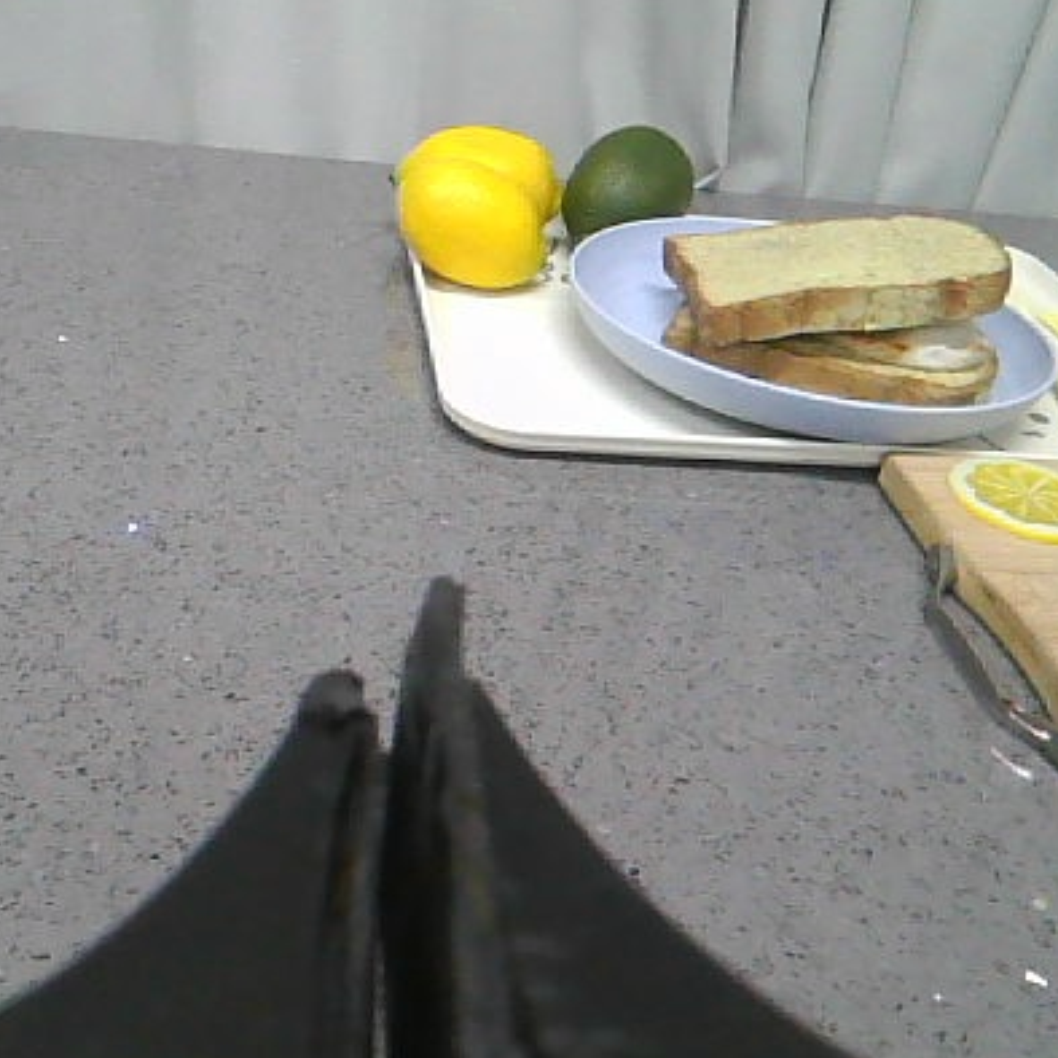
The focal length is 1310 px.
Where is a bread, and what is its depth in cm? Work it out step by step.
Location: (876, 272)
Endpoints: (683, 291), (1009, 259)
Apparent size = √((1009 − 683)² + (291 − 259)²) = 328 px
Real size ≈ 14.2 cm
Depth = focal length × real size / apparent size = 1310 × 14.2 / 328 = 56.7 cm
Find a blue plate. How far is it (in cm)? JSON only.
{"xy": [637, 280], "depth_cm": 68.9}
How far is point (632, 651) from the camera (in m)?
0.439
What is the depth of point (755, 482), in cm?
54.5
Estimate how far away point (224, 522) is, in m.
0.476
